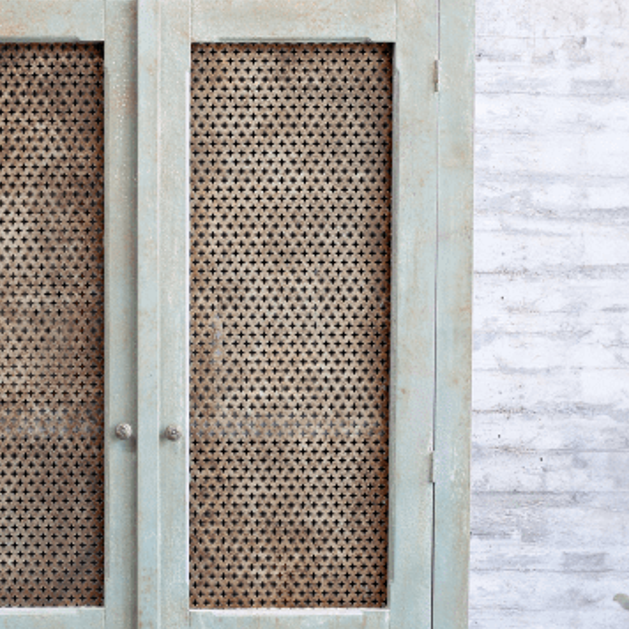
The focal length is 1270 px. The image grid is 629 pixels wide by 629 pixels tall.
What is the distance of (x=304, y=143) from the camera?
2.66 metres

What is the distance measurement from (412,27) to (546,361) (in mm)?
1021

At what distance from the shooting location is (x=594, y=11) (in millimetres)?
3323

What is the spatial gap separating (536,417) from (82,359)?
125cm

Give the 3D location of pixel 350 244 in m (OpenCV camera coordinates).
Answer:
(0.07, -0.14, 2.68)

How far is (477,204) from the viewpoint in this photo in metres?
3.29

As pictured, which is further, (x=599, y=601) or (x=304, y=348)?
(x=599, y=601)

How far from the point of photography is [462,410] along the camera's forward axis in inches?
105

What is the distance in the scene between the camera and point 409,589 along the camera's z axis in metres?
2.65

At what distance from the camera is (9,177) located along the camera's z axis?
2609 mm

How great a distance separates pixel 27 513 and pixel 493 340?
4.29ft

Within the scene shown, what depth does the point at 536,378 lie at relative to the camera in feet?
10.8

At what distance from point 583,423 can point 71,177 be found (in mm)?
1474

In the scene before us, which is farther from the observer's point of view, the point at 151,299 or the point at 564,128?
the point at 564,128

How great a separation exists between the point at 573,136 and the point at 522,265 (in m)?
0.34

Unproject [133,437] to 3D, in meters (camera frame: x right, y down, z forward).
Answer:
(-0.37, 0.25, 2.59)

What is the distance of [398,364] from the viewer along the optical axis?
2.66 m

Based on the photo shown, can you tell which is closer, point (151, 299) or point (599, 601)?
point (151, 299)

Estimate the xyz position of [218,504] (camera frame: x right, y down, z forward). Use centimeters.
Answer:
(-20, 40, 263)

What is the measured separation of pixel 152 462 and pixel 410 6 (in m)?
1.07

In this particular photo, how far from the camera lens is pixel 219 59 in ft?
8.68
